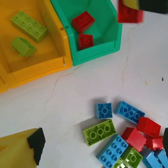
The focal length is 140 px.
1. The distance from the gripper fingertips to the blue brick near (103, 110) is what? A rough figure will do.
Estimated at 0.20 m.
